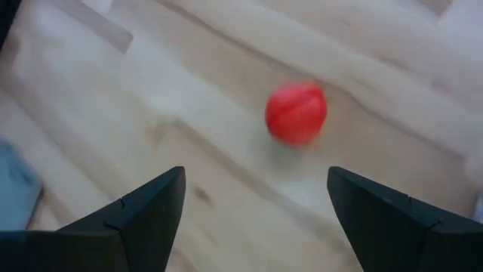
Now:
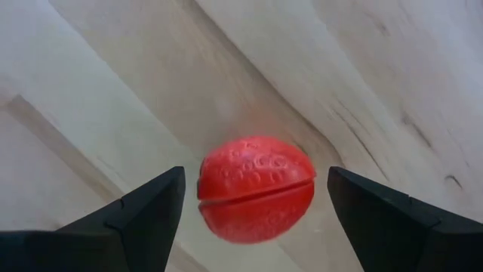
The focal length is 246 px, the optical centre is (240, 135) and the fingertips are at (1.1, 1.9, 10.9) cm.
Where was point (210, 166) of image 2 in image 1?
[270, 103]
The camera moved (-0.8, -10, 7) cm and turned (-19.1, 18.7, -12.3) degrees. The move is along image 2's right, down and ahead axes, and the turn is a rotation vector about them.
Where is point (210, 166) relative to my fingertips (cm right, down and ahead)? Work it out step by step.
In image 1: (270, 103)
Lens distortion: small
With the camera's turn undone = (270, 103) rotated by (19.1, -18.7, 12.3) degrees = (204, 11)
Shift in y = 11 - 166 = -155 px
Pixels from centre = 11 - 135 = -124 px
Depth = (focal length × move down - pixels from centre × move ahead) / shift = (246 × (-10) - (-124) × 7) / (-155) = (-2460 - (-868)) / (-155) = -1592 / (-155) = 10.3 cm
Right of the camera = (x - centre x) × depth / focal length = (210 - 240) × 10.3 / 246 = -1.3 cm
Down from the camera = (y - centre y) × depth / focal length = (166 - 135) × 10.3 / 246 = 1.3 cm
Offset = (right, down, depth) - fingertips = (-1.3, 1.3, 10.3) - (1.1, 1.9, 10.9) = (-2.4, -0.6, -0.6) cm
Between the fingers? maybe
